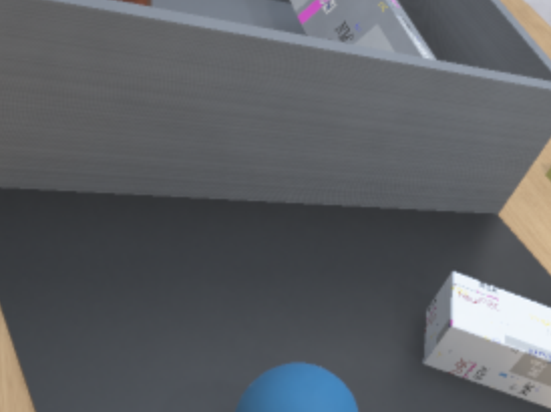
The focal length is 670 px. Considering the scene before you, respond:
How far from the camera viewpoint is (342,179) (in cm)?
45.0

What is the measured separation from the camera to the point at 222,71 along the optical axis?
37.0cm

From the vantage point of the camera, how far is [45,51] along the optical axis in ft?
1.12

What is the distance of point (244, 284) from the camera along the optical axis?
1.281ft

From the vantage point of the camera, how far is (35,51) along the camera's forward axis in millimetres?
341

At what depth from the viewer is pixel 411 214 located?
484mm

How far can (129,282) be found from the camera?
37.0cm

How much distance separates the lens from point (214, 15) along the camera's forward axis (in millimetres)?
611
